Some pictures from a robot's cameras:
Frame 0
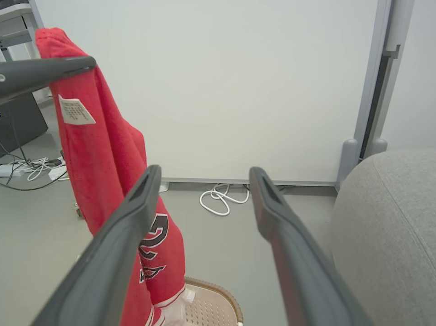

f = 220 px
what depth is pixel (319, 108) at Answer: 65.7cm
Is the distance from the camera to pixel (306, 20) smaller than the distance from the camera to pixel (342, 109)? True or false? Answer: True
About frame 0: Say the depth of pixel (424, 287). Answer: 22.4cm
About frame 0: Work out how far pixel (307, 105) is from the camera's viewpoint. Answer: 66.0cm
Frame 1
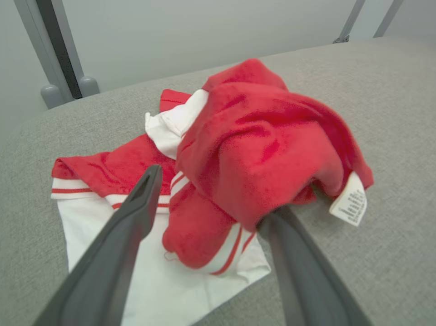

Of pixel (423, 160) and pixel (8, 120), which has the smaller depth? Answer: Pixel (423, 160)
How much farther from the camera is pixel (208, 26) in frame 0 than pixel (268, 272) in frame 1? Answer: 44.8cm
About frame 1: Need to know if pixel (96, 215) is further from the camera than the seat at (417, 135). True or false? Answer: False
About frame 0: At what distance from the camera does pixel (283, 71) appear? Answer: 62.3cm
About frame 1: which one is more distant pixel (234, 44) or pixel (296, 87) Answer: Pixel (234, 44)
